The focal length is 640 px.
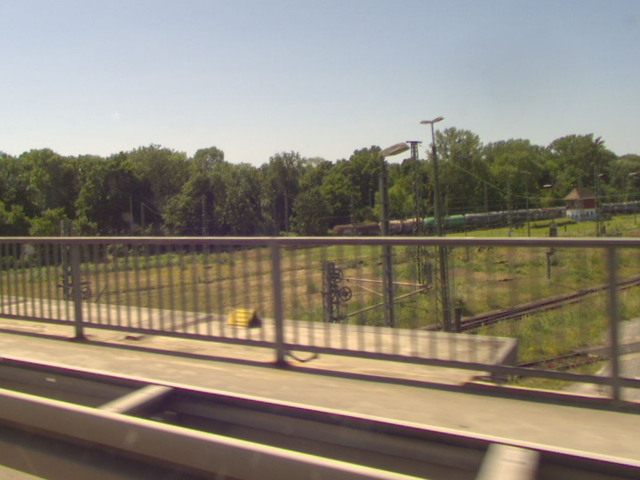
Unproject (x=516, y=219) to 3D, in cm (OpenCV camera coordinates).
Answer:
(1550, -169, 5398)

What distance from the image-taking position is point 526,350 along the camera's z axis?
41.2 m

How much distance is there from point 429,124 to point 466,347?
1653 cm

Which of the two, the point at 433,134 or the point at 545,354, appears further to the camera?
the point at 545,354

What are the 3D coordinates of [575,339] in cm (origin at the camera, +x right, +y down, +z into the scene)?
(1617, 605, 4422)

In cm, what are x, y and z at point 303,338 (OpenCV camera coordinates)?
(-126, 645, 4441)

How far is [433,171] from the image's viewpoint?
2835cm

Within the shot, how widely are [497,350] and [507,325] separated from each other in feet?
7.88

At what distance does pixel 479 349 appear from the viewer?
41.2 meters

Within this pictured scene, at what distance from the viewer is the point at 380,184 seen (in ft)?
51.1

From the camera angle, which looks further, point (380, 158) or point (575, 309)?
point (575, 309)

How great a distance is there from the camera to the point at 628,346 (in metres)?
42.8

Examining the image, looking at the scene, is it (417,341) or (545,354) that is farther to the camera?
(417,341)

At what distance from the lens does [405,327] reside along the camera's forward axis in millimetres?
49318

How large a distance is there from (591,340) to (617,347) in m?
1.76

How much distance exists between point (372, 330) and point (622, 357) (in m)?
15.8

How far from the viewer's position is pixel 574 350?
4149 centimetres

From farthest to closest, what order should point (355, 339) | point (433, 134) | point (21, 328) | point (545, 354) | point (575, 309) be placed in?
point (575, 309)
point (355, 339)
point (545, 354)
point (433, 134)
point (21, 328)

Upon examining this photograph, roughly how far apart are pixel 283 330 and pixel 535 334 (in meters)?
16.5

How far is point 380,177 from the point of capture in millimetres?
15560

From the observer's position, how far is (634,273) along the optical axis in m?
78.2

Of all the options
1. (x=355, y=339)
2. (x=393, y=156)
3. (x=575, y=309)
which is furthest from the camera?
(x=575, y=309)

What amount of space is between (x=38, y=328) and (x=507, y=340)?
38463 mm
